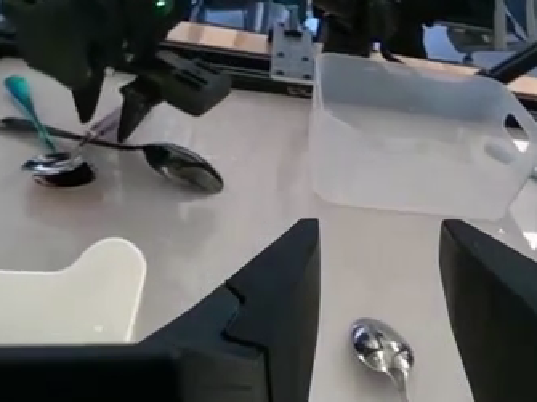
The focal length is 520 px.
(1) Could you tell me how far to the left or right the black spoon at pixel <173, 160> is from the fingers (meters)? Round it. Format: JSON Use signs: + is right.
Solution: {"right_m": -0.14}
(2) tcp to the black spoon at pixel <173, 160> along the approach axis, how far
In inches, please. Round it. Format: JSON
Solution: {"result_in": 12}
